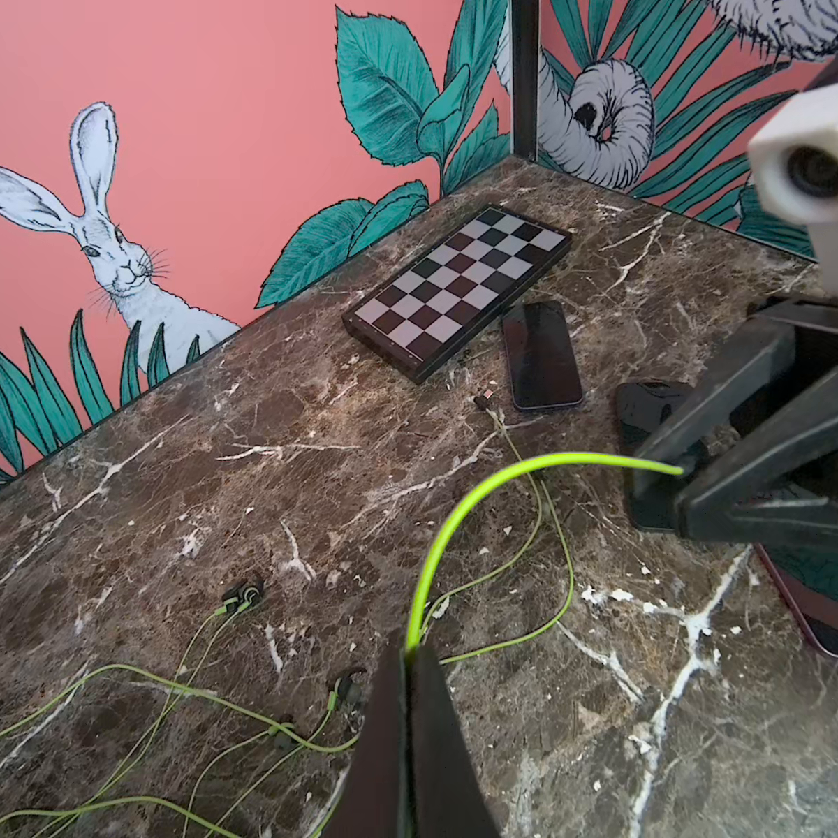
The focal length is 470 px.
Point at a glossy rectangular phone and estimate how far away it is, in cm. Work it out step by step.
Position in the image: (541, 355)
Endpoints: (507, 361), (573, 351)
Span in pixels = √((573 − 507)² + (361 − 351)²) = 67 px
True span ≈ 7.2 cm
Depth = focal length × true span ÷ span in pixels = 470 × 7.2 ÷ 67 = 50.5 cm
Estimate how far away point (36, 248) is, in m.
0.510
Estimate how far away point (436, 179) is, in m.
0.793
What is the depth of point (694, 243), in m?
0.594
